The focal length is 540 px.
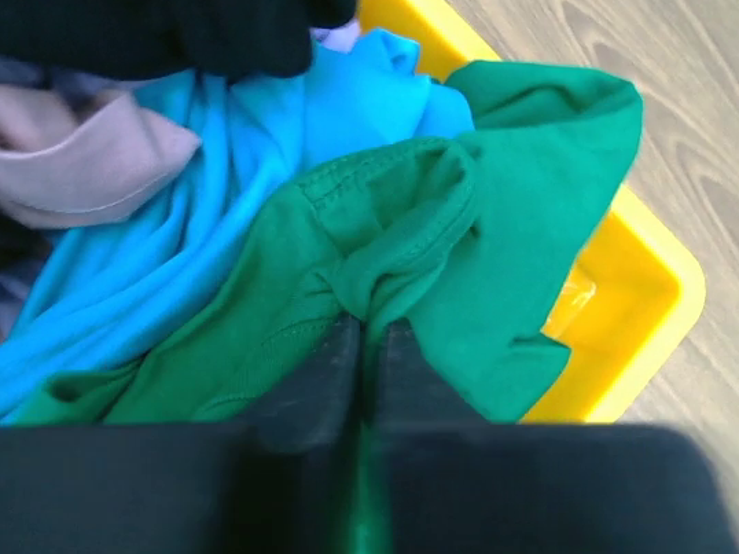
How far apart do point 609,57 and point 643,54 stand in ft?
0.067

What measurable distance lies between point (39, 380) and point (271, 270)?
0.207ft

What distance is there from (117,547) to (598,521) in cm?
2.7

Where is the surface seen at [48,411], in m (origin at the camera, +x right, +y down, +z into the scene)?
(-0.076, 0.032, 0.131)

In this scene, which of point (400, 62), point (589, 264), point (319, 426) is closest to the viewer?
point (319, 426)

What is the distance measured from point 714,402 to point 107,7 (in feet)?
1.044

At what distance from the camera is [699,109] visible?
280 mm

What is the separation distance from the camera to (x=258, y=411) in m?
0.084

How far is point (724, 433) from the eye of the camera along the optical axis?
28.0cm

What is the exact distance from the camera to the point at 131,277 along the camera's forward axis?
0.470 ft

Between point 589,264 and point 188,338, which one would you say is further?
point 589,264

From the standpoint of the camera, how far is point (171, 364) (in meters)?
0.141

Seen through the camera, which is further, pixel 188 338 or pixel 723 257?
pixel 723 257

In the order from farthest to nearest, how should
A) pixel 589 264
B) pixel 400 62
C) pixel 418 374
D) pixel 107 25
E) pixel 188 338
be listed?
pixel 589 264, pixel 400 62, pixel 188 338, pixel 107 25, pixel 418 374

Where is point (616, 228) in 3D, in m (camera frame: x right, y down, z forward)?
(0.102, -0.020, 0.216)

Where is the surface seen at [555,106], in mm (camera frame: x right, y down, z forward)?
(63, -57, 176)

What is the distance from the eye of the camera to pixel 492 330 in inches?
6.12

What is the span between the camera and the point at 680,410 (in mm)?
277

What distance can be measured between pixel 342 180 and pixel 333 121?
28 mm

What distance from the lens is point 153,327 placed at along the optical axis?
0.459ft

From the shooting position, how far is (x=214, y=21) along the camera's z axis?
0.380ft

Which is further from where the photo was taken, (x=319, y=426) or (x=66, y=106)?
(x=66, y=106)

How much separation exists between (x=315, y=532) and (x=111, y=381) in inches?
3.87
